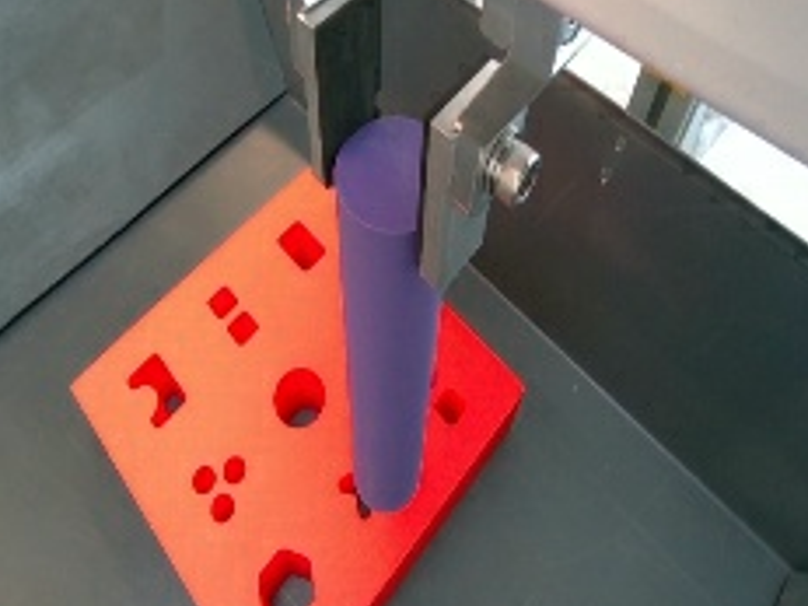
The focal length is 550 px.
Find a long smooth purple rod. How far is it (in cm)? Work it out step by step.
Position in the image: (390, 313)
Edges: (344, 316), (435, 310)
Size in the image = √((435 − 344)² + (316 − 310)²) = 91 px
Physical size ≈ 2.9 cm
Distance = focal length × physical size ÷ size in the image = 550 × 2.9 ÷ 91 = 17.5 cm
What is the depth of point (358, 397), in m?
0.207
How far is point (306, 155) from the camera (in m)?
0.540
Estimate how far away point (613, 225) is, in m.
0.379
